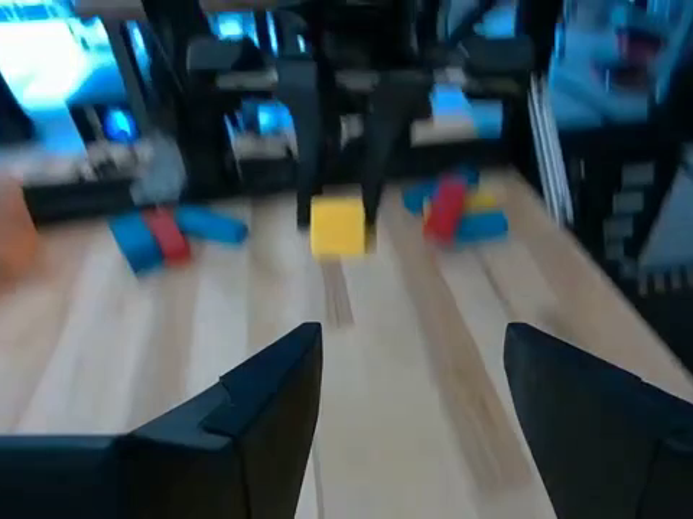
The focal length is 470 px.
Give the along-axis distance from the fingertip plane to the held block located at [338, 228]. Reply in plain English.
145 mm or so.

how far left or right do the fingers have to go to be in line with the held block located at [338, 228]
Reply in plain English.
I'd say 29 mm to the left.

